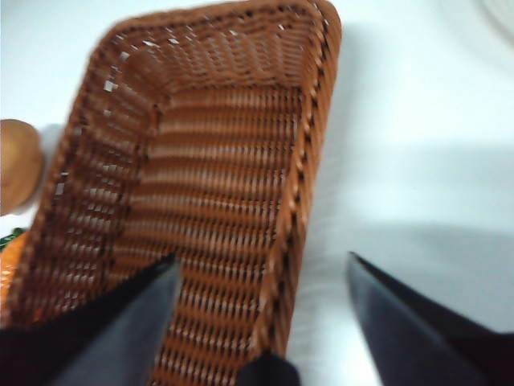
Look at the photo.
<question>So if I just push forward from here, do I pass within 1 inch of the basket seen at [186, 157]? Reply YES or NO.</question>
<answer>NO.</answer>
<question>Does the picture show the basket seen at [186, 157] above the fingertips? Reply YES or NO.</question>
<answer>YES.</answer>
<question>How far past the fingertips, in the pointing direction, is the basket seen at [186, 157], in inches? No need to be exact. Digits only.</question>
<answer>7</answer>
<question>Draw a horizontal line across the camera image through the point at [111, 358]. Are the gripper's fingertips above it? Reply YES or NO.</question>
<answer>YES.</answer>
